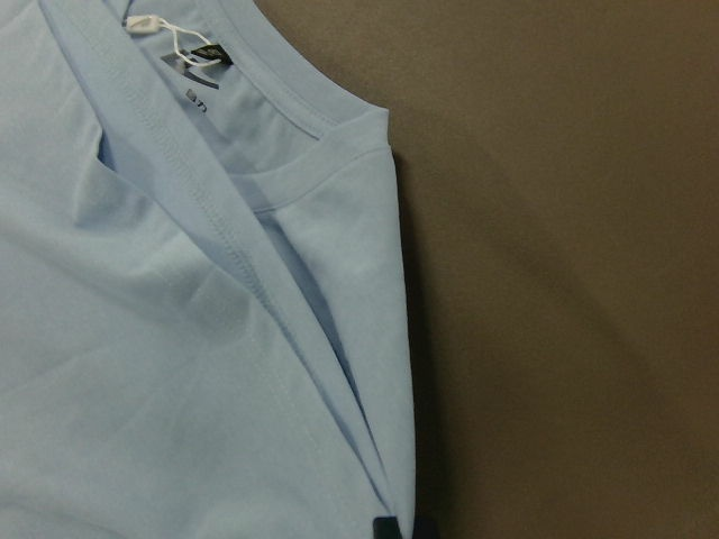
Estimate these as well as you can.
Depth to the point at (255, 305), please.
Estimated at 21.3 centimetres.
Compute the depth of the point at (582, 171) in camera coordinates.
Approximately 21.2 centimetres.
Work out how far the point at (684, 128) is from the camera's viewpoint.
The depth is 20.6 centimetres.
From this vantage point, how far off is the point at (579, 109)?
I'd say 21.6 centimetres.
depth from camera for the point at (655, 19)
The camera is 21.4 centimetres from the point at (655, 19).
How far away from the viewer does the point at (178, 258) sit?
23.0 centimetres from the camera.
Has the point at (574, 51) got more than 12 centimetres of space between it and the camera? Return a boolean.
true
